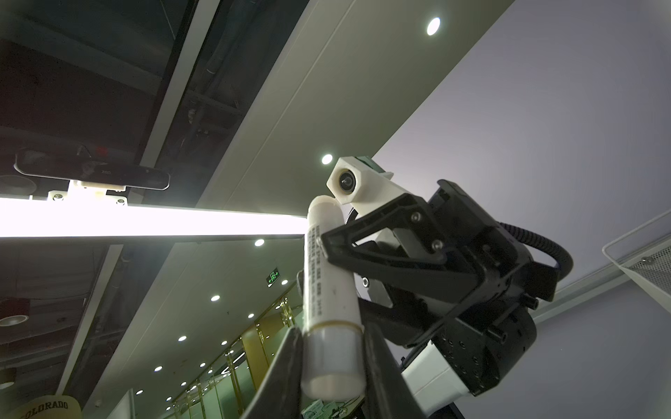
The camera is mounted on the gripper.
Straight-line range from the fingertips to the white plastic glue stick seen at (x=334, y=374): 1 inch.
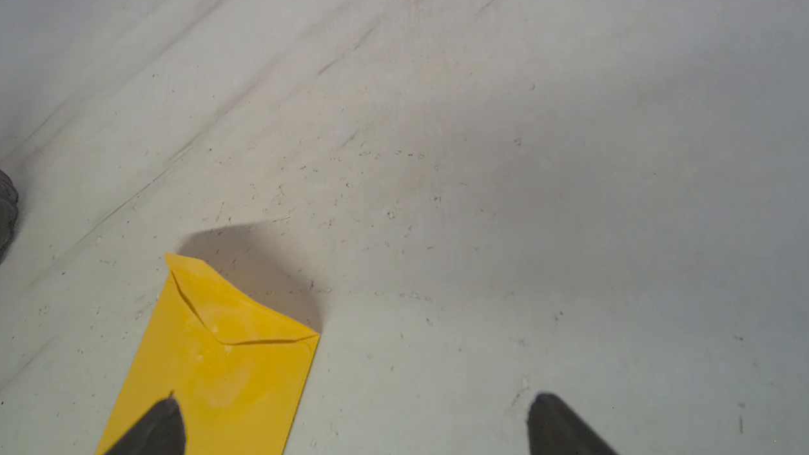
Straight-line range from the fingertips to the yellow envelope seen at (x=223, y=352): 6 inches.
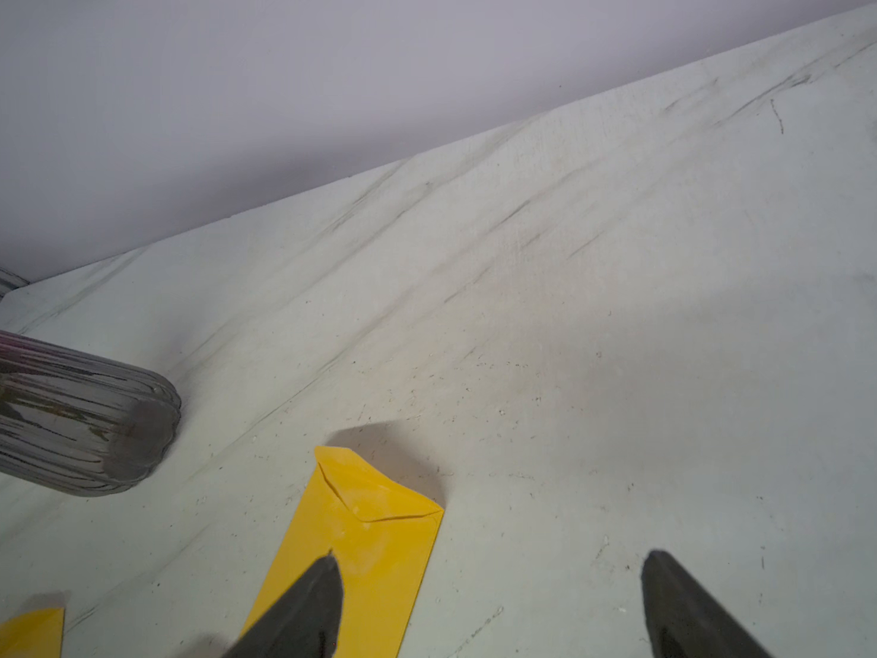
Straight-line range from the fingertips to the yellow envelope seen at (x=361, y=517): 8 inches.
